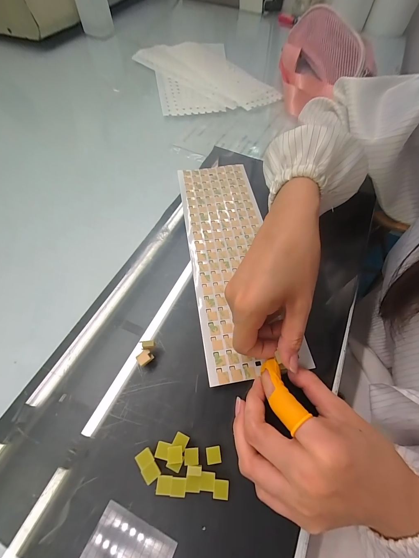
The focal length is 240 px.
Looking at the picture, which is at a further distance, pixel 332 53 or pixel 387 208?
pixel 332 53

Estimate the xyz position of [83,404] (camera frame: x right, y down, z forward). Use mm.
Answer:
(-460, 463, 871)

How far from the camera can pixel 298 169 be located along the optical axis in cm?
21.0

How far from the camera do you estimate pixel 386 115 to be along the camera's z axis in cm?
24.2

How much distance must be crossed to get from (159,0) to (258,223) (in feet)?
2.34

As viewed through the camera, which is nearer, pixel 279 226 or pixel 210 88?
pixel 279 226

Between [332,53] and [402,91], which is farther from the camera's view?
[332,53]

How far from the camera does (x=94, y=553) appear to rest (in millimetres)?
1554

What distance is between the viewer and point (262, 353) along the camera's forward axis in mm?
197

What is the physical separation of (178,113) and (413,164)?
1.158 ft

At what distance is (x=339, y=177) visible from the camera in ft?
0.70

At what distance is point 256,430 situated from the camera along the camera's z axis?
15.7 centimetres

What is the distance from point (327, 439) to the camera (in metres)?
0.14

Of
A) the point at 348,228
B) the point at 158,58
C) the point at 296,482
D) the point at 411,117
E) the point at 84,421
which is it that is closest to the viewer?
the point at 296,482

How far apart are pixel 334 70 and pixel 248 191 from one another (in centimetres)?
35.5

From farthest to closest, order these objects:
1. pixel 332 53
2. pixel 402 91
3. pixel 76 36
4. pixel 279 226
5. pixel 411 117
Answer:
1. pixel 76 36
2. pixel 332 53
3. pixel 402 91
4. pixel 411 117
5. pixel 279 226

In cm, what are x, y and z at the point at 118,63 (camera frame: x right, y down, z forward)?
(-22.4, -53.1, 63.1)

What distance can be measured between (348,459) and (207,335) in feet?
0.44

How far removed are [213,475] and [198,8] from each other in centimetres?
99.7

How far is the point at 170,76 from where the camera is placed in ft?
1.58

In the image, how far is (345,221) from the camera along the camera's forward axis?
0.32m

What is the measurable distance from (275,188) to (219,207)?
9.4cm

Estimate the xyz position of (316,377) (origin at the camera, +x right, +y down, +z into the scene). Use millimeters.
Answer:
(87, 80, 188)
